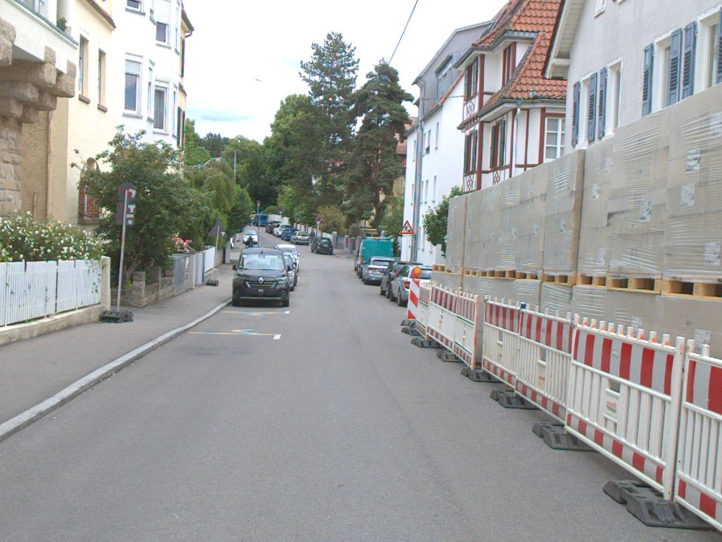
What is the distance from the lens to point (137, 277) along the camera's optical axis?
72.2 ft

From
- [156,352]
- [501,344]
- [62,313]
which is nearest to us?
[501,344]

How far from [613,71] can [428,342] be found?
868cm

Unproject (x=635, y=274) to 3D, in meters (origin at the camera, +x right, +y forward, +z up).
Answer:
(2.23, 7.02, -0.03)

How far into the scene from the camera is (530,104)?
30067mm

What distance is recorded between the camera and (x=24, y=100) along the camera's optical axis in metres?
16.8

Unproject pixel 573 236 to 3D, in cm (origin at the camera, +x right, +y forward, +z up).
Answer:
(222, 899, 35)

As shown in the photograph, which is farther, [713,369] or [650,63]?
[650,63]

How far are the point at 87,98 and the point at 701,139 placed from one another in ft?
67.5

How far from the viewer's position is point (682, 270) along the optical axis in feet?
20.1

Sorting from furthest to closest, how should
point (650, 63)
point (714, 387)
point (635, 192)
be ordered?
point (650, 63)
point (635, 192)
point (714, 387)

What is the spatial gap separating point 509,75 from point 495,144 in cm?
256

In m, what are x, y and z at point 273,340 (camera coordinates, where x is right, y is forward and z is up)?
(-1.66, 16.16, -1.27)

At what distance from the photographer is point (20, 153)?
59.2ft

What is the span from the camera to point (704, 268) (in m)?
5.81

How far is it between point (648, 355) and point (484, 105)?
95.6 feet

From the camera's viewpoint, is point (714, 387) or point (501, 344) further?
point (501, 344)

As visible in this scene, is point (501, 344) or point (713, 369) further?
point (501, 344)

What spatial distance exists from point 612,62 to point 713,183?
15551 millimetres

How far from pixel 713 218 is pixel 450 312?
9.29 metres

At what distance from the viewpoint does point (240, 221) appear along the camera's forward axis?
185 feet

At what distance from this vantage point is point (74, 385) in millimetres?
9486

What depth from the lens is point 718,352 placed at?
5577 millimetres
